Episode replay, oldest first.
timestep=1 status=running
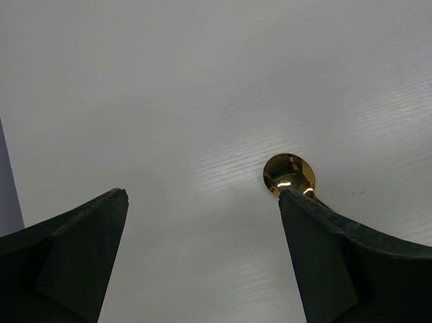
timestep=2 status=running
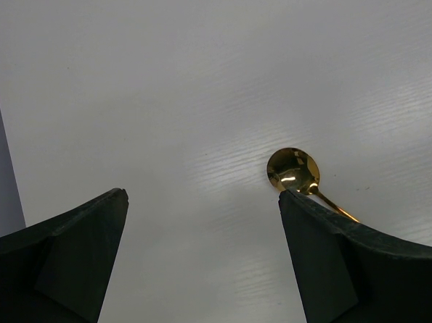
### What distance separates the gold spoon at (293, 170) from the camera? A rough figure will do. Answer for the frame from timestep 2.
23 centimeters

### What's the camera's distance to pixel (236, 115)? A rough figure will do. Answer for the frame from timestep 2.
27 centimeters

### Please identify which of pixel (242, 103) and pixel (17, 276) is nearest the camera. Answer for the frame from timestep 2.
pixel (17, 276)

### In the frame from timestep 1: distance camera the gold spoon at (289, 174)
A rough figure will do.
23 centimeters

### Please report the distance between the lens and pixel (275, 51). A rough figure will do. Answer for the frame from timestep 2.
26 centimeters

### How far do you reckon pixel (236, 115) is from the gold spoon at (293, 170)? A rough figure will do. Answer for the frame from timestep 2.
8 centimeters

